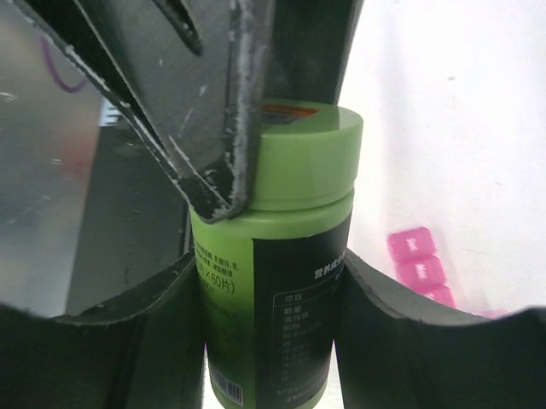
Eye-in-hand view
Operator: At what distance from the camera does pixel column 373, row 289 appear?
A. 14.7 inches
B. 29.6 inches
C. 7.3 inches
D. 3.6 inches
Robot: D.
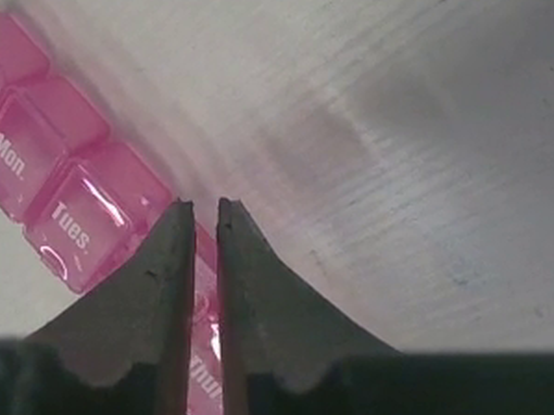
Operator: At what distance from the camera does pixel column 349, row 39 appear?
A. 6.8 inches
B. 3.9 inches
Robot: A.
